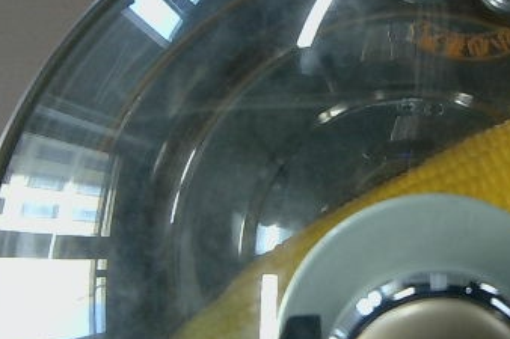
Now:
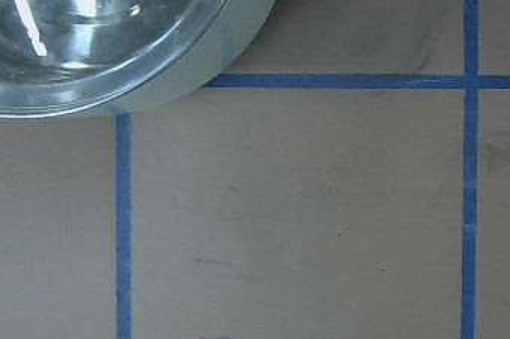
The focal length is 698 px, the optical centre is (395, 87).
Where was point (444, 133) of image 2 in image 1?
out of view
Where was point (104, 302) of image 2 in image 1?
out of view
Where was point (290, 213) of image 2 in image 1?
out of view
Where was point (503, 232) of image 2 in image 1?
out of view
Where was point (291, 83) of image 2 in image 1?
out of view
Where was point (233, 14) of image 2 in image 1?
out of view
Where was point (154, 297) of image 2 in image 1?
out of view
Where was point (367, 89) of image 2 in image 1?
out of view
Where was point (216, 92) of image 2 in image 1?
out of view
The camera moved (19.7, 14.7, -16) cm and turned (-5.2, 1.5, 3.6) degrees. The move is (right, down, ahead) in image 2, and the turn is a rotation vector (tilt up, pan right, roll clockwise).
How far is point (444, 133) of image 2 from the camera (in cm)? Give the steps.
Match in image 1: out of view, so can't triangulate
Estimated depth ≈ 49.1 cm
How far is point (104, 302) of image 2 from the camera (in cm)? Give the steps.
Match in image 1: out of view, so can't triangulate
Estimated depth ≈ 49.1 cm
